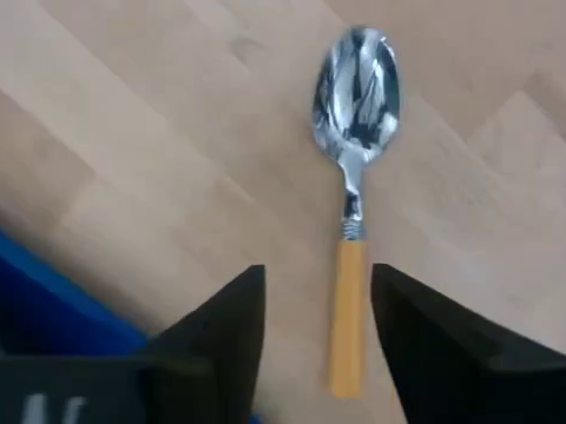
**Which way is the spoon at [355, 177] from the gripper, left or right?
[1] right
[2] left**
1

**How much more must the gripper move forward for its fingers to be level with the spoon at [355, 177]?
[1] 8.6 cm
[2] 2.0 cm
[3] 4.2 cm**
1

